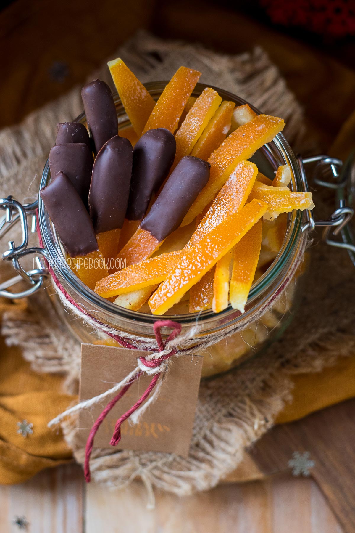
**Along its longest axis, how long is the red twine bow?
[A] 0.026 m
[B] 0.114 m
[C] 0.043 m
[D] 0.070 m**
[D] 0.070 m

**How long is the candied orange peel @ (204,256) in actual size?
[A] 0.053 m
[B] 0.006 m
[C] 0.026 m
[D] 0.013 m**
[A] 0.053 m

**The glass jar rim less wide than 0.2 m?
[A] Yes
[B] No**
[A] Yes

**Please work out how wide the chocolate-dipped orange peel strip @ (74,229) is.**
0.012 m

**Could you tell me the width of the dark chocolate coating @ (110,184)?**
0.013 m

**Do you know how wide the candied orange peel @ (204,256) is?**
0.010 m

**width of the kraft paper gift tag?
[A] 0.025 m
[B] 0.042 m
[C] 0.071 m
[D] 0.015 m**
[B] 0.042 m

